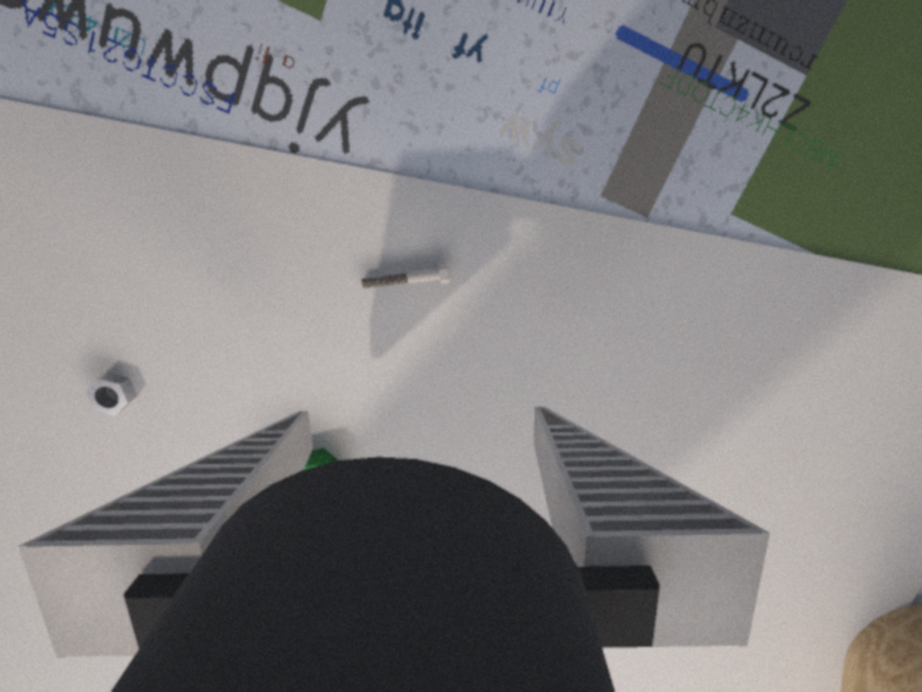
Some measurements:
* **end effector lateral offset to the nut at (x=101, y=395) (mm):** 120 to the left
* **the bolt at (x=408, y=277) left/right from fingers (mm):** 6 to the left
* **wrist-cam gripper alignment to point (x=640, y=118) (mm):** 73 to the right; 95 up
* **point (x=696, y=388) distance (gripper tips) (mm):** 111
